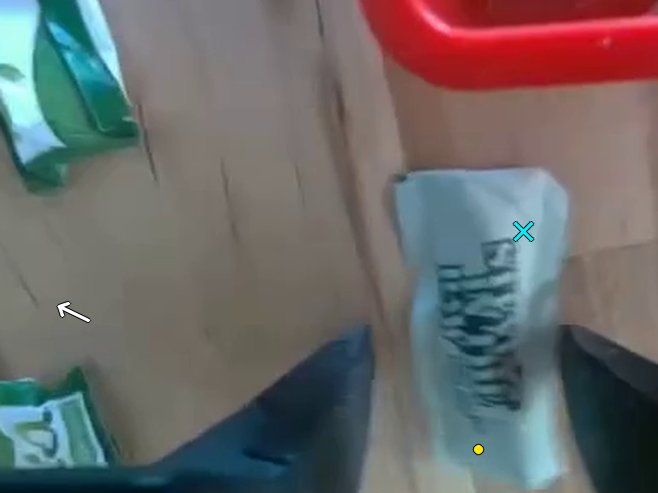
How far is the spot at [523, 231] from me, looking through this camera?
Looks like 9.6 cm.

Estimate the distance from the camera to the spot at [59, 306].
About 11.2 cm from the camera.

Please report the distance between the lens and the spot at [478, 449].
Roughly 10.6 cm from the viewpoint.

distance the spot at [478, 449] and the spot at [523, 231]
Roughly 4.4 cm in a straight line.

